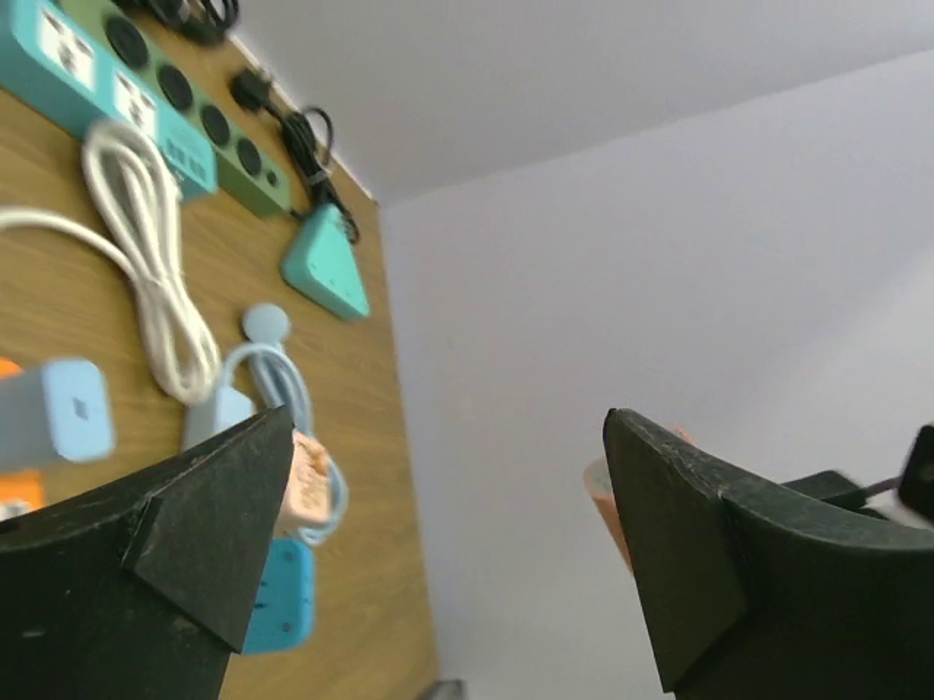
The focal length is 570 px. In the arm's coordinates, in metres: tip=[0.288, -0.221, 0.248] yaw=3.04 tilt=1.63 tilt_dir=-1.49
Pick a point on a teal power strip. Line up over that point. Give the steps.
Teal power strip: at (56, 69)
Spot straight below the gripper: left of the image
Gap right in the image ≈ -0.102 m, ignoring height (the point only appears right of the landing spot because of the viewpoint)
Gap up in the image ≈ 0.241 m
Image right, in the arm's axes = (cos(yaw), sin(yaw)) = (cos(3.04), sin(3.04)) = (-0.995, 0.101)
Image up, in the arm's axes = (-sin(yaw), cos(yaw)) = (-0.101, -0.995)
Move = gap right * image right + gap up * image up = -0.102 * (-0.995, 0.101) + 0.241 * (-0.101, -0.995) = (0.077, -0.250) m
Goal = tip + move = (0.288, -0.221) + (0.077, -0.250) = (0.365, -0.471) m
Distance to move = sqrt(0.077^2 + (-0.250)^2) = 0.262 m
Lined up before moving (within 0.02 m)? 0.262 >= 0.02, so no
